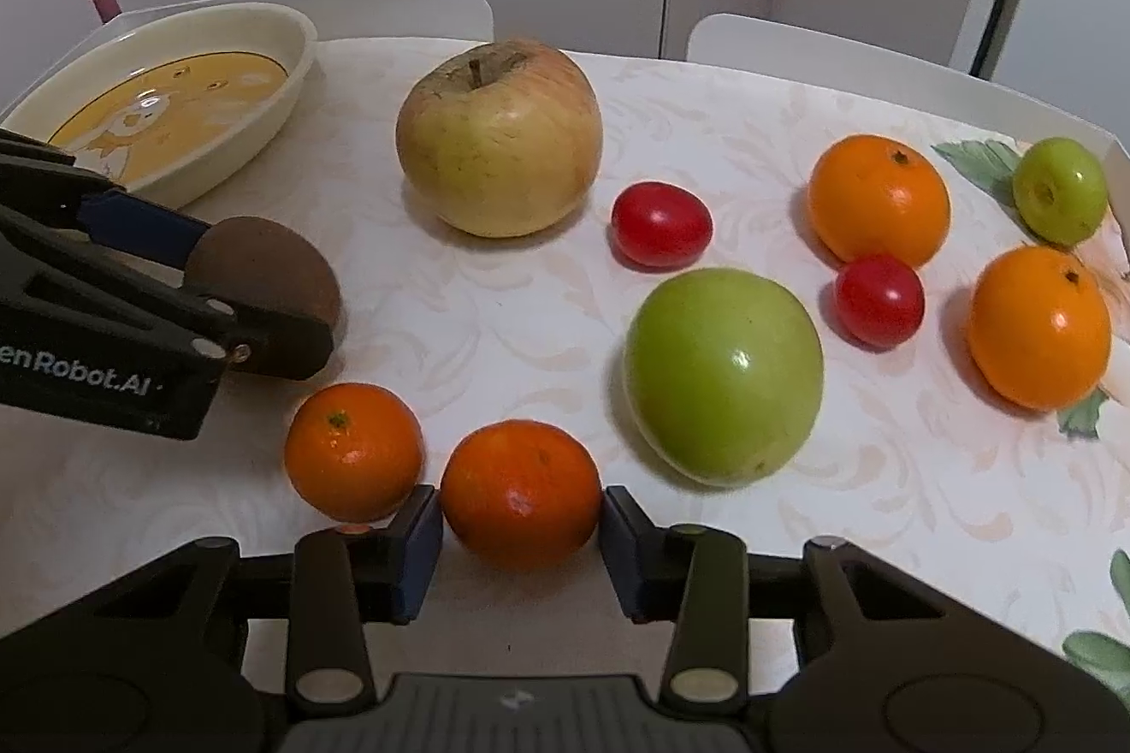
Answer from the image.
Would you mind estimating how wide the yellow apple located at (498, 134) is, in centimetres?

7 cm.

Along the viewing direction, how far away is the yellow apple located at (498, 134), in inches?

7 in.

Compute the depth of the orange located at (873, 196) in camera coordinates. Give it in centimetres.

19 cm.

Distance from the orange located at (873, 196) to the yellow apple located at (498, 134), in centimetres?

13 cm.

